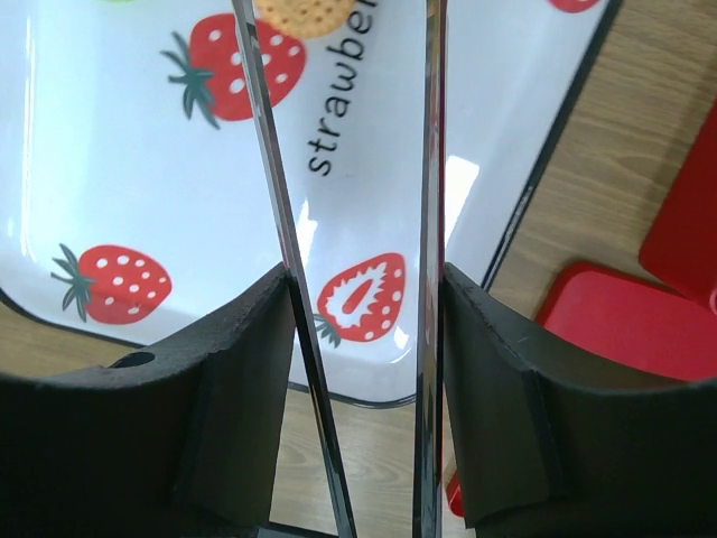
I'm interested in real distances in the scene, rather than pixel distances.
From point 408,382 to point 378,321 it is 0.04 m.
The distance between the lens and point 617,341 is 0.26 m.
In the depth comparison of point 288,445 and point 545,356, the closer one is point 545,356.
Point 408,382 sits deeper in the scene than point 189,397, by 0.20 m.
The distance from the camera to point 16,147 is 0.22 m.
